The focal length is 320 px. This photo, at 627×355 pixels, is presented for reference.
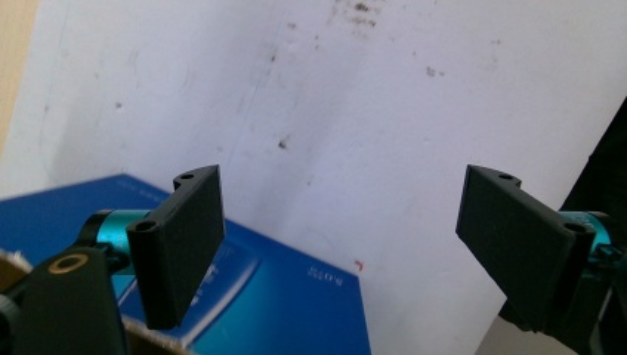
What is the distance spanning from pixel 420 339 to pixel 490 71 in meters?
0.261

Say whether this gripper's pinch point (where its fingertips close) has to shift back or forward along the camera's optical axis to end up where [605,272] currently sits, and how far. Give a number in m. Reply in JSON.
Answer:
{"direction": "back", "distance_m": 0.047}

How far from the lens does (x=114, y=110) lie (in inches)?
11.59

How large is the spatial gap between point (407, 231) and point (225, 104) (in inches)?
8.06

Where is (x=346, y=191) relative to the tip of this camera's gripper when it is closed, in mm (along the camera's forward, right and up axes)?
(184, 21, -5)

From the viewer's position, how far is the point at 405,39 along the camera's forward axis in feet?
0.898

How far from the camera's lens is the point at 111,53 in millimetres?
286

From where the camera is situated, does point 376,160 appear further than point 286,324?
Yes

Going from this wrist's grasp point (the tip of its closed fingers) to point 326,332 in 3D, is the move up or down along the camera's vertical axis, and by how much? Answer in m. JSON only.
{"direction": "down", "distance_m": 0.092}

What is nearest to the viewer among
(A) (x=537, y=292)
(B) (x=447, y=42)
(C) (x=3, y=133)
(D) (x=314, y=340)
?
(A) (x=537, y=292)

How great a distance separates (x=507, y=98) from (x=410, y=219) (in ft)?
0.446

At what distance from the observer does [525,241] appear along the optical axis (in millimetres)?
77

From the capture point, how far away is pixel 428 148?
28.8cm

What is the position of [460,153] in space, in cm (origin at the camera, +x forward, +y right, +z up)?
(28.8, 13.2, 2.2)

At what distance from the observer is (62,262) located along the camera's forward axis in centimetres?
6.4

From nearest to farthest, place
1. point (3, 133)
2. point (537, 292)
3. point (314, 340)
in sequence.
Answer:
1. point (537, 292)
2. point (314, 340)
3. point (3, 133)

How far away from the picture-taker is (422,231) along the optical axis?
0.301m

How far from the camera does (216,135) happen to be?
294 millimetres

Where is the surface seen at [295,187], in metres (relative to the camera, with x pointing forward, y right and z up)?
(0.299, -0.017, -0.009)

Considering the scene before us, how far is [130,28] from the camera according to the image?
0.282 metres

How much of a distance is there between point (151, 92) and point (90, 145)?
0.080m

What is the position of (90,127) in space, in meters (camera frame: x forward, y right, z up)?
(0.298, -0.208, 0.047)

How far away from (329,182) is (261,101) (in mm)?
96

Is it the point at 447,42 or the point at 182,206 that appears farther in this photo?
the point at 447,42

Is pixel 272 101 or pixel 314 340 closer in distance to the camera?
pixel 314 340

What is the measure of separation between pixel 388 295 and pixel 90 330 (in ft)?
0.984

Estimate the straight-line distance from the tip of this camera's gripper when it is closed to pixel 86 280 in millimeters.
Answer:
76
